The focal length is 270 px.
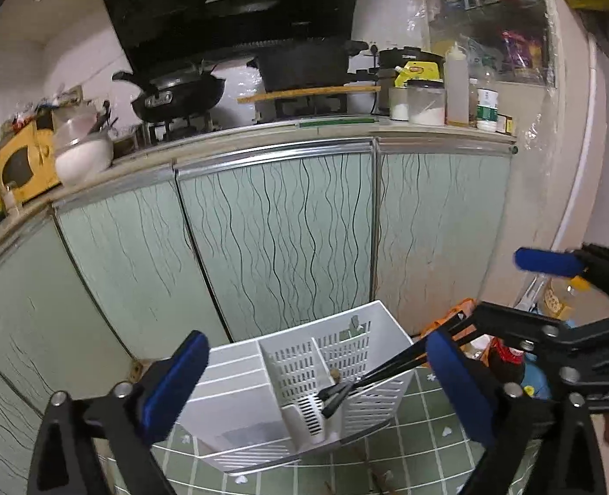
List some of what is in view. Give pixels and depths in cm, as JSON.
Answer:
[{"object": "white rack", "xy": [247, 389], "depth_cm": 19.6}]

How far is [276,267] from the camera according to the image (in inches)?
27.29

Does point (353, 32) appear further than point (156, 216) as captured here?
Yes

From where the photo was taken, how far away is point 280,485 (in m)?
0.243

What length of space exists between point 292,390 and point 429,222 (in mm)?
541

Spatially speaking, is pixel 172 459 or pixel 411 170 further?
pixel 411 170

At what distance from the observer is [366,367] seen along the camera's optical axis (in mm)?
322

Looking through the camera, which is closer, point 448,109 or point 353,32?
point 448,109

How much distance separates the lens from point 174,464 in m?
0.259

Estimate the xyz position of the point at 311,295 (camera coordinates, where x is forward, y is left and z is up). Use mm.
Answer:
(749, -21, -135)

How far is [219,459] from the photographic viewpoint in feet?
0.683

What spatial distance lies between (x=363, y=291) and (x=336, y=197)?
30.0 centimetres

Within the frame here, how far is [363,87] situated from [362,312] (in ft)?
2.071

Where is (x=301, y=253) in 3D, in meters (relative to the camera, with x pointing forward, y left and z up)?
(0.677, 0.008, -0.015)

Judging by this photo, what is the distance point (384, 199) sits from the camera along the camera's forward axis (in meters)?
0.605

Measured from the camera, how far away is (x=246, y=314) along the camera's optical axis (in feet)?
2.522

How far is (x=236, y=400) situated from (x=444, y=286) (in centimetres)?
76.2

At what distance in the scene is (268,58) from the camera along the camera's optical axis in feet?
2.171
